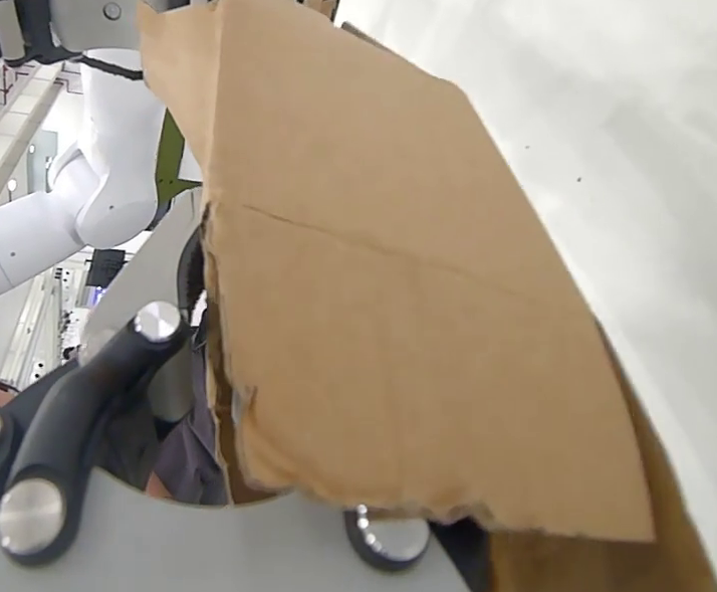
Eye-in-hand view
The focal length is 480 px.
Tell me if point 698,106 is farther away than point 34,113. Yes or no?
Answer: No
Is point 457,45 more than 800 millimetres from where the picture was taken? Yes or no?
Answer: No
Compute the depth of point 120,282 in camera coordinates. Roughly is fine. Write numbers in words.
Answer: Eighty-nine millimetres
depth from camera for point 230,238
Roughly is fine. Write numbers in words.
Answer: Sixty-nine millimetres
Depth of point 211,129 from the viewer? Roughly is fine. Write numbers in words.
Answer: Eighty millimetres
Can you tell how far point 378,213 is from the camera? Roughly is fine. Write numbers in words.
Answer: Eighty-seven millimetres
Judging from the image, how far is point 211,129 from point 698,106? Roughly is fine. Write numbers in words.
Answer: Two hundred nine millimetres
